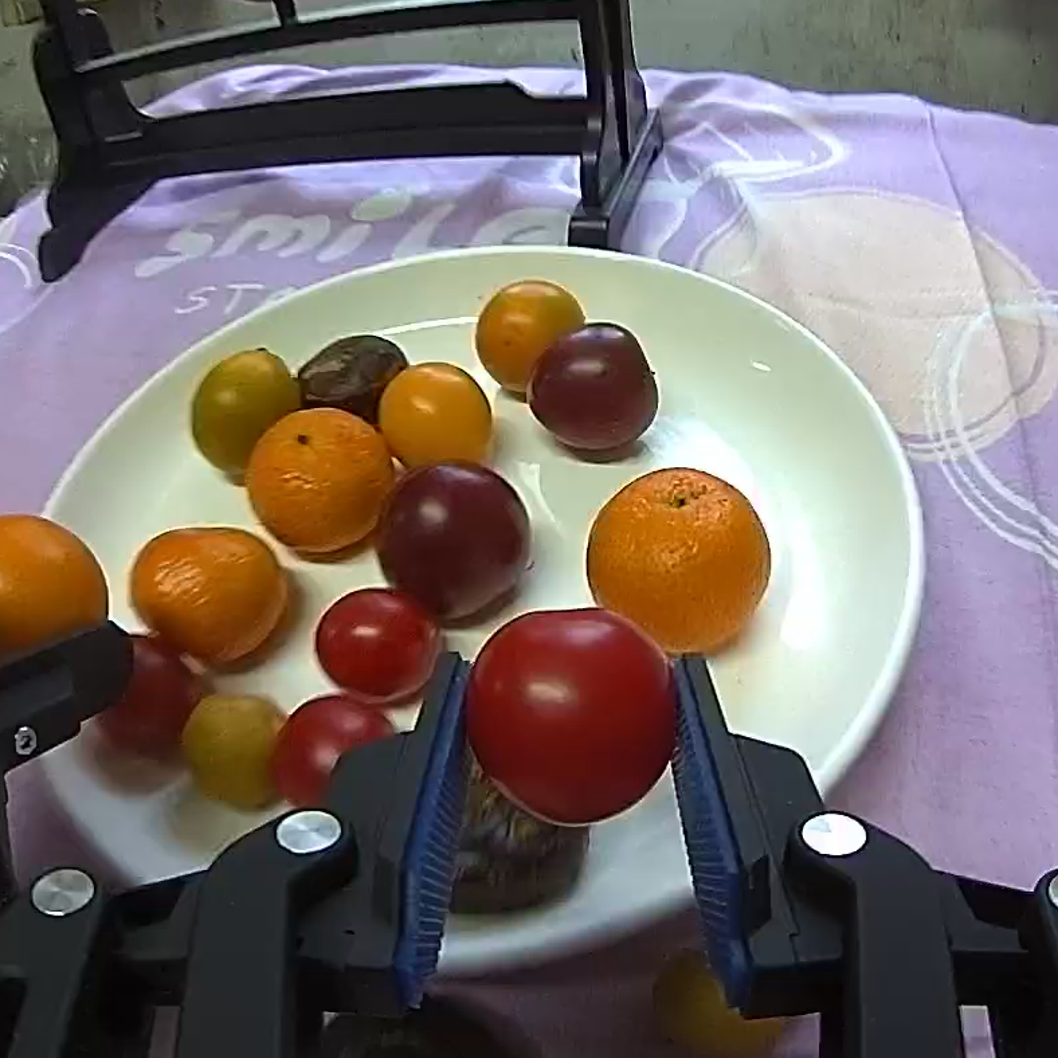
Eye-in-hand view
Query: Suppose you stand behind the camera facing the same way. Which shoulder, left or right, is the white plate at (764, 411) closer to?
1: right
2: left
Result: 1
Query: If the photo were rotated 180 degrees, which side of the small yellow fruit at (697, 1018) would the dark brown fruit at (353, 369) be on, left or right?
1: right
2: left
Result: 1
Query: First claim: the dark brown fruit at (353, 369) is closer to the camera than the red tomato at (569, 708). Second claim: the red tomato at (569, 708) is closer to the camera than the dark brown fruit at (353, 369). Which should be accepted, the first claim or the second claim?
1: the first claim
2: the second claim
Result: 2
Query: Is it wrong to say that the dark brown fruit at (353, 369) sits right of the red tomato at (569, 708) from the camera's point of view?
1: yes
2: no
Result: 1
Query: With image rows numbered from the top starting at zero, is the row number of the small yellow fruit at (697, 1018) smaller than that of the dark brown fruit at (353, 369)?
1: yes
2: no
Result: 2
